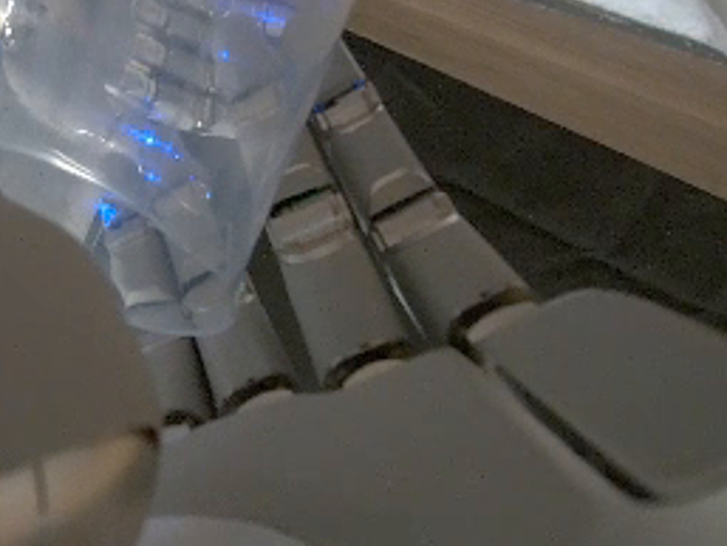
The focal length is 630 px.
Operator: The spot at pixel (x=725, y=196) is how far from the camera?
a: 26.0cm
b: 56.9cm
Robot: b
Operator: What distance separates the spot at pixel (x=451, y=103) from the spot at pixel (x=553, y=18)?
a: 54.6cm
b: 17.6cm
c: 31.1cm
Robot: c
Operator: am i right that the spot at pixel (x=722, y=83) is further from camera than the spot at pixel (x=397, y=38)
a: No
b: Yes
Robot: a
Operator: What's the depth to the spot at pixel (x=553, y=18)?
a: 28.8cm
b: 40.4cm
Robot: b
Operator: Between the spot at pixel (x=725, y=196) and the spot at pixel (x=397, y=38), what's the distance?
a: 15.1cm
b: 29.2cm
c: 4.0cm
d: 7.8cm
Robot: b
